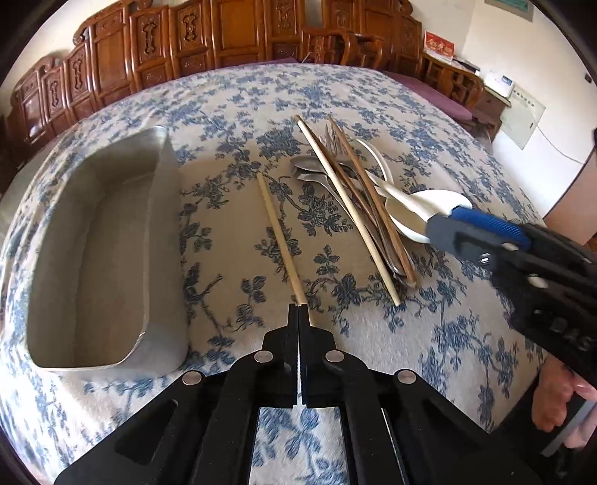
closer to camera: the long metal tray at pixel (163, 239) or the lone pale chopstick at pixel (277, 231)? Should be the long metal tray.
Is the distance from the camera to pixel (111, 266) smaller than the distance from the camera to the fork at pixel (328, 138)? yes
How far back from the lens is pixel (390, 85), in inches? I'd say 17.5 in.
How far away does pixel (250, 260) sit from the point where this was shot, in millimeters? It's about 159 mm away.
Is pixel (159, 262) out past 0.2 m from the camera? no
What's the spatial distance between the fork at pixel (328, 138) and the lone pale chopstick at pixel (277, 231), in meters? Close to 0.149 m.
